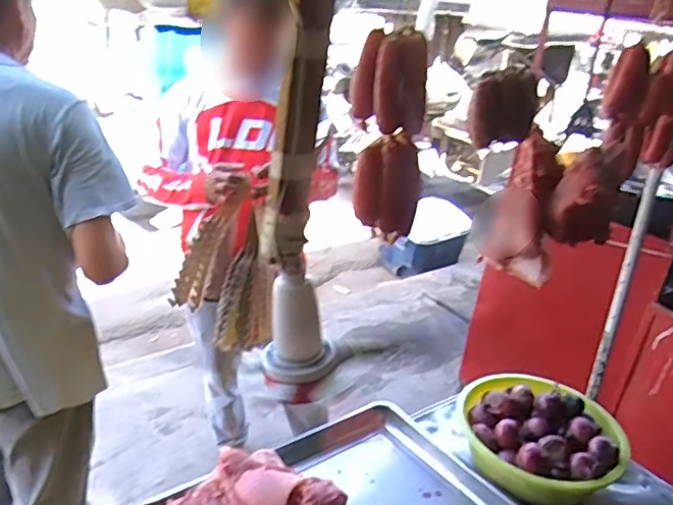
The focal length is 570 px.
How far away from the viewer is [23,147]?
1.02m

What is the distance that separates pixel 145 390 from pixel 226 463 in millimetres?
1451

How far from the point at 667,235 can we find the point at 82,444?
1565 mm

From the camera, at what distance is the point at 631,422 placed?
5.827 feet

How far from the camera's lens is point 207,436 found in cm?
225.7

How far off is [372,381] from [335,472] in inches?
59.29

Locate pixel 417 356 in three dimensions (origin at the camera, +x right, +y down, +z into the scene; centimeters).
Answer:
(38.7, 49.9, 274.3)

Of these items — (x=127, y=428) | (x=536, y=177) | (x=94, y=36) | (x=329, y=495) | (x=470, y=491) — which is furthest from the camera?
(x=127, y=428)

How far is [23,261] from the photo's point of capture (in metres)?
1.07

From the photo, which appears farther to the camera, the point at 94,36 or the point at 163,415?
the point at 163,415

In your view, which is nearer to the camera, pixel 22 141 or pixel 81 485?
pixel 22 141

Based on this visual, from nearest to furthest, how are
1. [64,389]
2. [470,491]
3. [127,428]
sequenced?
[470,491] < [64,389] < [127,428]

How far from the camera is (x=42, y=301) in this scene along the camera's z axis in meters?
1.12

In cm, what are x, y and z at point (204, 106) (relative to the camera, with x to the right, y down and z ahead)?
(-34.4, -38.1, 149.4)

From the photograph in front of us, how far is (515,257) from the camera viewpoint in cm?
87.2

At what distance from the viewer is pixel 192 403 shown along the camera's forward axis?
232.0 centimetres

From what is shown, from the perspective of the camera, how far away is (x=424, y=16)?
1691mm

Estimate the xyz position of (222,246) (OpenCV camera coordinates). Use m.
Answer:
(-0.281, -0.014, 1.419)

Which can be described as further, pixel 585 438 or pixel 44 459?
pixel 44 459

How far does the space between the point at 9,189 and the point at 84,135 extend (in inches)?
6.39

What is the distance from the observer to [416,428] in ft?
3.67

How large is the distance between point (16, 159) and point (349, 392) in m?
1.72

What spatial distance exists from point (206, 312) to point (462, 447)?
838mm
